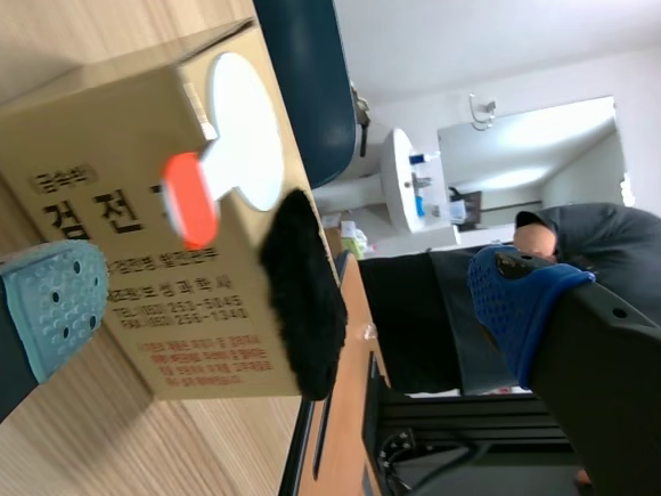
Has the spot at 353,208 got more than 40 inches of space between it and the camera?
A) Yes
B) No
A) Yes
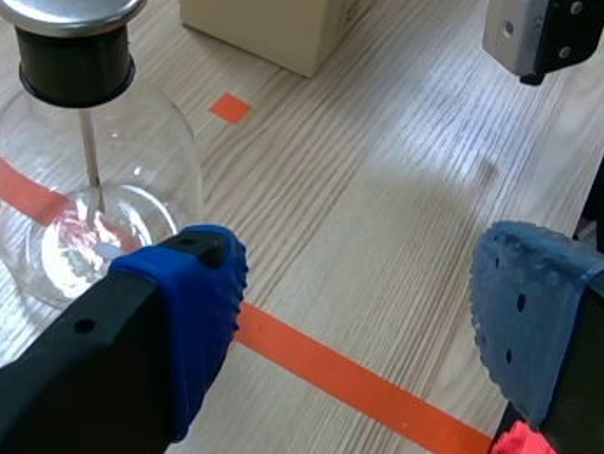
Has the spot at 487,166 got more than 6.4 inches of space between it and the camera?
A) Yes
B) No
A) Yes
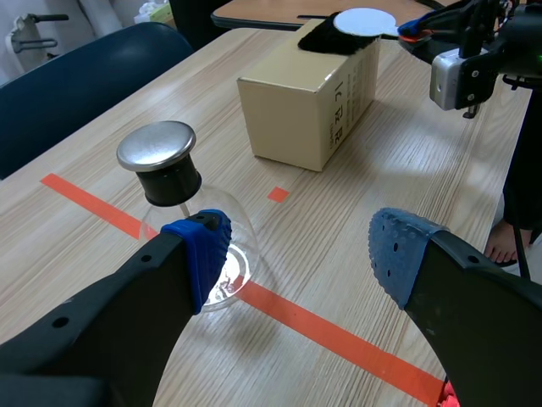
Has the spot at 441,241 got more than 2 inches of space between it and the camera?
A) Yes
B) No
A) Yes
